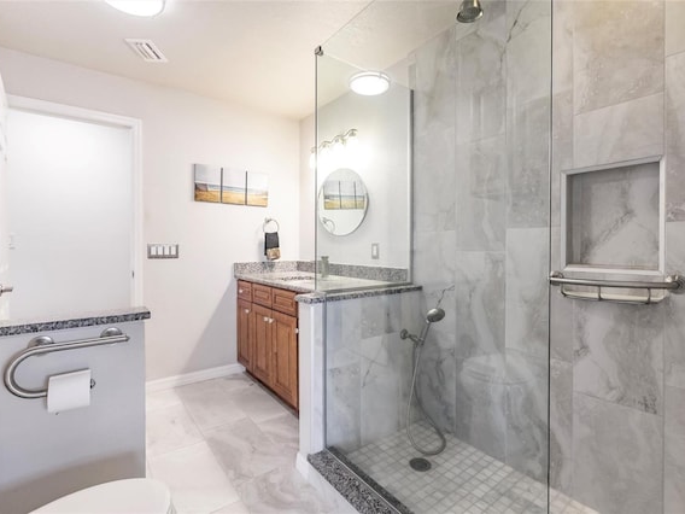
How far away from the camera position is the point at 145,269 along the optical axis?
2915 millimetres

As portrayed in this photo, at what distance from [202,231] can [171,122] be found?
912mm

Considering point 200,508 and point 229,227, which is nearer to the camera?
point 200,508

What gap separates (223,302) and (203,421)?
1.12 m

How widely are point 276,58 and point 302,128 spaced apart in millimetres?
1152

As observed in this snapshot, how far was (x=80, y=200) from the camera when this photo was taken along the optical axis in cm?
353

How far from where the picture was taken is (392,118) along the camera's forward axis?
7.39ft

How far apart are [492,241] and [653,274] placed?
0.65 m

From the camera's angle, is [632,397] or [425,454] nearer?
[632,397]

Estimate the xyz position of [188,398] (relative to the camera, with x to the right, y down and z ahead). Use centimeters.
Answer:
(-117, 108, 279)

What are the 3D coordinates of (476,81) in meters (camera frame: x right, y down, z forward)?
(0.70, -0.91, 1.82)

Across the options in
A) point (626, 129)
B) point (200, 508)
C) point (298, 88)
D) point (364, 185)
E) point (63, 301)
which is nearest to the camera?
point (626, 129)

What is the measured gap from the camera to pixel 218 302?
3.27 m

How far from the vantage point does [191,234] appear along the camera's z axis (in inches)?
123

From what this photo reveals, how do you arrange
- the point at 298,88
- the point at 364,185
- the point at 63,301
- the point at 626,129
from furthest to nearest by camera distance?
the point at 63,301, the point at 298,88, the point at 364,185, the point at 626,129

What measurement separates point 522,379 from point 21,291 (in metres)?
4.07

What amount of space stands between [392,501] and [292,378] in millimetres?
1113

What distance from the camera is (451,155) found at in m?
1.96

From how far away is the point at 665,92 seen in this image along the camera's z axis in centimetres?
125

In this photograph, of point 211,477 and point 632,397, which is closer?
point 632,397

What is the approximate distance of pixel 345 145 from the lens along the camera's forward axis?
246 centimetres

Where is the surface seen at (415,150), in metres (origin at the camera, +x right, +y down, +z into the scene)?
(0.45, -0.65, 2.17)

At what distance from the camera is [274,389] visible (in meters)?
2.71
